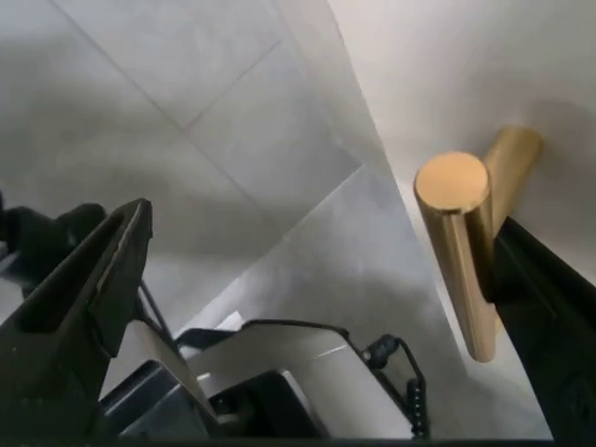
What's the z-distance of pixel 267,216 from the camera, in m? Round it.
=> 0.86 metres.
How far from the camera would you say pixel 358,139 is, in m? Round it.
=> 0.80 metres.
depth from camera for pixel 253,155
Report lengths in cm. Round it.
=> 73 centimetres.
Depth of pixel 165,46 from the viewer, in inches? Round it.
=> 21 inches.
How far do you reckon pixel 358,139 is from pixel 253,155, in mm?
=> 213 millimetres.
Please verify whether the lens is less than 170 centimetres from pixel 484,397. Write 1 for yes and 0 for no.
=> 1
